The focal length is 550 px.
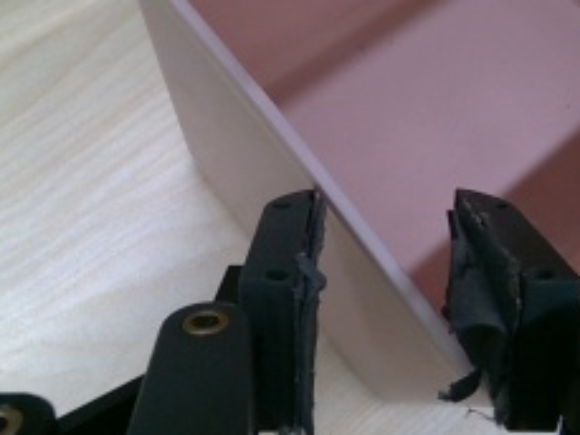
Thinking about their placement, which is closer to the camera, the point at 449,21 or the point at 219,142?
the point at 219,142

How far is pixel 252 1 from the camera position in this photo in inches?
7.96

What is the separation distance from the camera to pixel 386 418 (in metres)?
0.20

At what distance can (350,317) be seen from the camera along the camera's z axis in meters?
0.15

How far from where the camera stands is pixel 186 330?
7.1 cm

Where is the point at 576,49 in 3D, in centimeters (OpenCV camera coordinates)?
(14.3, -8.4, 26.1)

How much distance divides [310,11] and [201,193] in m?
0.09

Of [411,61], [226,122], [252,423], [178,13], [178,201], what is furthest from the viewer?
[411,61]

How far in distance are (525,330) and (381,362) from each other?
81 mm

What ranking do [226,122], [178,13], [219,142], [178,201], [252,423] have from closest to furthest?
[252,423]
[178,13]
[226,122]
[219,142]
[178,201]

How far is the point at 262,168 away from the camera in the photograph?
134mm

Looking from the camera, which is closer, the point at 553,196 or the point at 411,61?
the point at 553,196

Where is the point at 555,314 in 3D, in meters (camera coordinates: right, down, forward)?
(0.036, 0.013, 0.072)

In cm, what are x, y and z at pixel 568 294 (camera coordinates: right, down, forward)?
(3.8, 1.0, 7.1)

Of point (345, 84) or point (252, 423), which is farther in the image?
point (345, 84)

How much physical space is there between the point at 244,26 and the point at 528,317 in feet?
0.56

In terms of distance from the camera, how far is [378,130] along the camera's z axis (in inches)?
9.57

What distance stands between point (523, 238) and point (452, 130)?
0.17 m

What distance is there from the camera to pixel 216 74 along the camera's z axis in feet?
0.35

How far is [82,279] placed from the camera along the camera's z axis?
220mm

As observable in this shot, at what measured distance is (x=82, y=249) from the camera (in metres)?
0.22

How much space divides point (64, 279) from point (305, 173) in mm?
155

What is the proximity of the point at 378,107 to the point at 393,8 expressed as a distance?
0.05 metres
